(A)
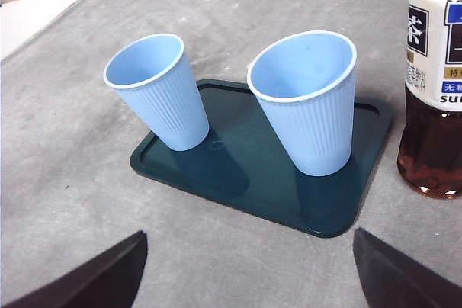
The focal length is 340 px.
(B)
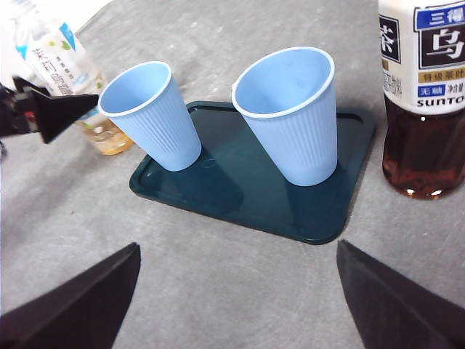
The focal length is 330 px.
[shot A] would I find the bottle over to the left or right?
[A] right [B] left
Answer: A
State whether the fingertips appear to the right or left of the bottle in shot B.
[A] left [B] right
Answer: A
